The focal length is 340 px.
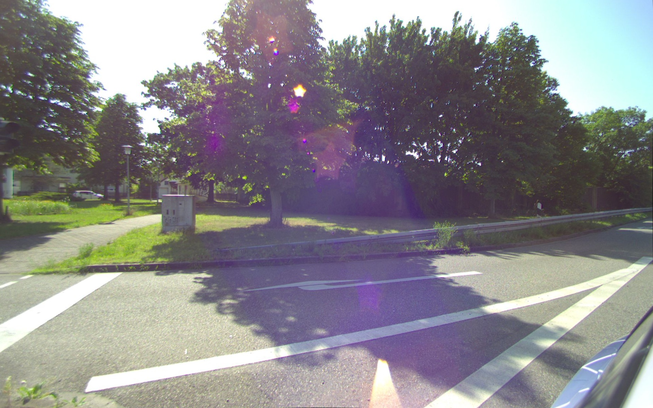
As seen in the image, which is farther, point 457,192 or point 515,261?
point 457,192

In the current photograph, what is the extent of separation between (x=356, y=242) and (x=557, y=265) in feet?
15.8

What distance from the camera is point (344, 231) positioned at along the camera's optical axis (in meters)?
12.3

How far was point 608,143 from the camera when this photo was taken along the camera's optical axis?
3219 cm

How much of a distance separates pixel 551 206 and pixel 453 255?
78.4 ft

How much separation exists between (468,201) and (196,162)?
20506 millimetres

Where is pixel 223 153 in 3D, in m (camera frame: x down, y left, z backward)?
(-1.68, 3.68, -12.62)

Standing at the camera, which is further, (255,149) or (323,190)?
(323,190)

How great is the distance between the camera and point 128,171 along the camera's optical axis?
35.6 meters

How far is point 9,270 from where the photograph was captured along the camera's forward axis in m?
7.13

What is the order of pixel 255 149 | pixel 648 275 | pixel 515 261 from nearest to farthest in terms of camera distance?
1. pixel 648 275
2. pixel 515 261
3. pixel 255 149

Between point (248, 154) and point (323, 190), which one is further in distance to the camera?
point (323, 190)

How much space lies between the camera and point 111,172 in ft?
120

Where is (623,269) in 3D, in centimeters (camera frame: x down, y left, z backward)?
(144, -644, -722)

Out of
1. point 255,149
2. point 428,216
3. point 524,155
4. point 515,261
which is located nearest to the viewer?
point 515,261

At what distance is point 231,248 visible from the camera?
27.8ft

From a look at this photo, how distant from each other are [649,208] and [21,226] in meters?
44.2

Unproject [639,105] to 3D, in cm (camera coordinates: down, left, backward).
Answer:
(-934, -3257, -3460)

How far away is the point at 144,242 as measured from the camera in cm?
980

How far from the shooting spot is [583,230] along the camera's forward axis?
49.9ft

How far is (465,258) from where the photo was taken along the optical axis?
872 centimetres

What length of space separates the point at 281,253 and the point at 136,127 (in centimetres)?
3637

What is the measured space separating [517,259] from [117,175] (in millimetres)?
38169
